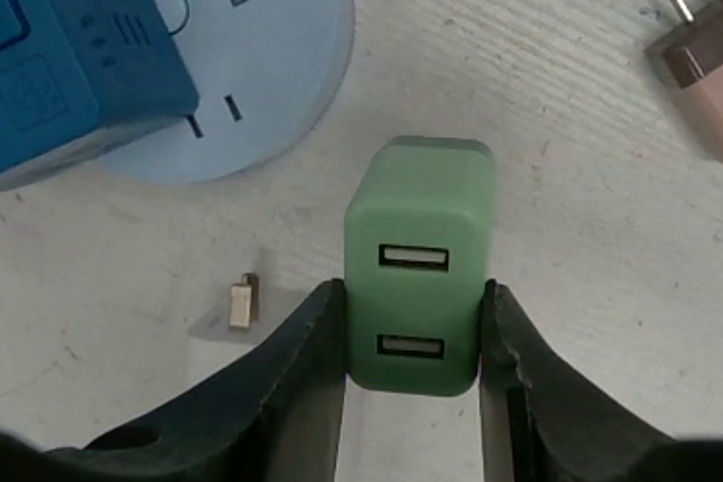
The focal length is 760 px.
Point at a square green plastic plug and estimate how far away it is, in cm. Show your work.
Pixel: (418, 221)
Endpoints: (346, 257), (486, 272)
Span in the image = √((486 - 346)² + (272 - 257)²) = 141 px
True span ≈ 2.5 cm
Depth = focal length · true span / span in the image = 760 · 2.5 / 141 = 13.5 cm
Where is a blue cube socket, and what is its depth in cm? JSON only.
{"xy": [2, 51], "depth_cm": 15.8}
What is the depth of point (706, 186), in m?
0.250
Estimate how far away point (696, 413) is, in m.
0.264
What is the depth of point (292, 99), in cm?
23.6
